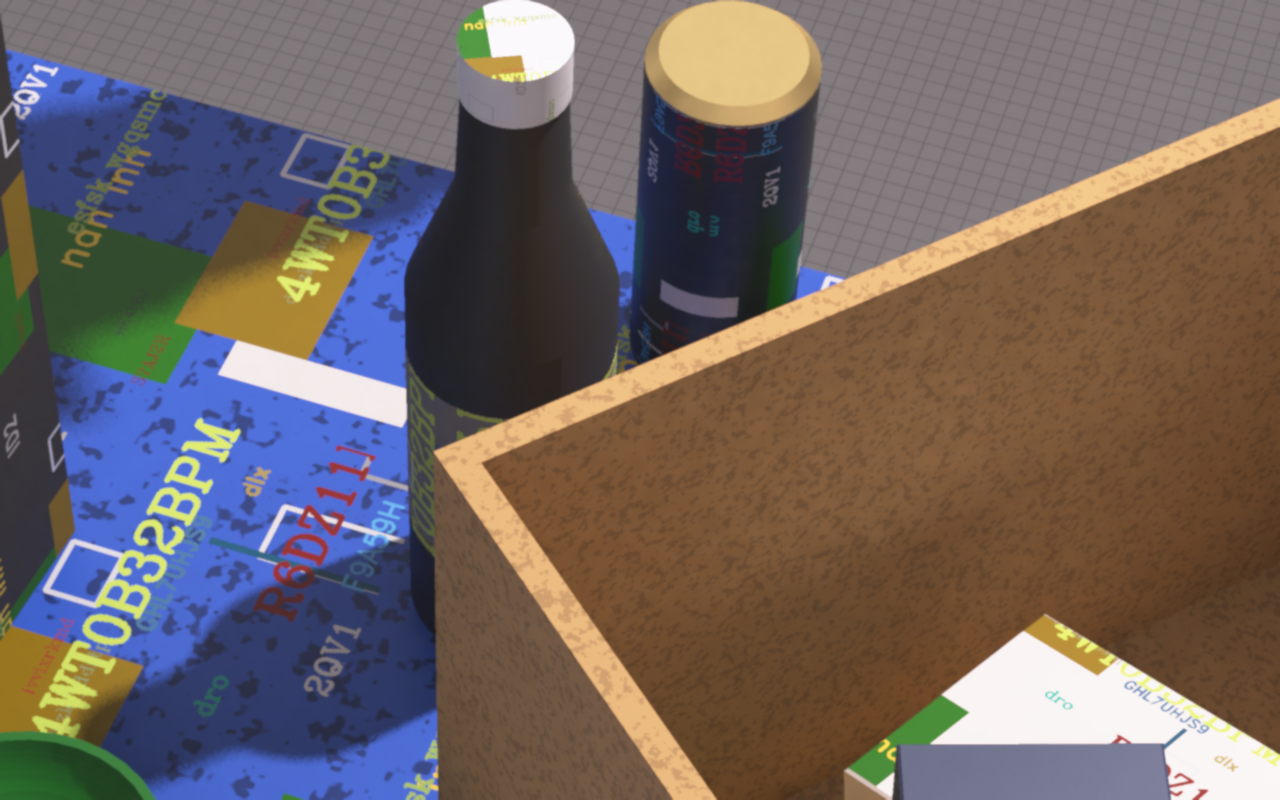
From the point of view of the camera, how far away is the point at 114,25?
6.904 feet

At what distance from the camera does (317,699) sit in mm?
1011

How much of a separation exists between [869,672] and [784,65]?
183 mm

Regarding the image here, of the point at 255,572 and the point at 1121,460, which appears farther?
the point at 255,572

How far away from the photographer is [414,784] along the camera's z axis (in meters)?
0.992

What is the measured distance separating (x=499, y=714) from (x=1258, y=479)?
11.43 inches

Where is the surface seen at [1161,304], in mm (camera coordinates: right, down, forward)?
(140, -26, 903)

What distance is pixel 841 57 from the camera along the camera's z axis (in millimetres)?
2111

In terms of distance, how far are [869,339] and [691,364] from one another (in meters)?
0.054

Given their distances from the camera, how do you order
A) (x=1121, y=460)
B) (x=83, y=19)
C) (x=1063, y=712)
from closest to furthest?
(x=1063, y=712) < (x=1121, y=460) < (x=83, y=19)

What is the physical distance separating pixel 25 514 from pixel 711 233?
0.730 feet

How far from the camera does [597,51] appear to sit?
2106mm

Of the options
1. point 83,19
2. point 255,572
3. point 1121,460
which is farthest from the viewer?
point 83,19

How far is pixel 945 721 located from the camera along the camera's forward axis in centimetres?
87.4

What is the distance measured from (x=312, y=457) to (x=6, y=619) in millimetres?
113

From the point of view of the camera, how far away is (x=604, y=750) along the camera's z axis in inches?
29.94

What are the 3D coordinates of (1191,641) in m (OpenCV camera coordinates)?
(0.169, 0.074, 1.033)

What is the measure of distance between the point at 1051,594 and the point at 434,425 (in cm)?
18.9

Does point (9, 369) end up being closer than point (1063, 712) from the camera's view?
No

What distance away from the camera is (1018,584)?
973 mm

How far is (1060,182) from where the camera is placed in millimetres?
2048

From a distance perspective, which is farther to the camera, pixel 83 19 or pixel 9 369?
pixel 83 19

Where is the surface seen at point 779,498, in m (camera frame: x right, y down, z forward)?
(0.036, 0.025, 0.870)
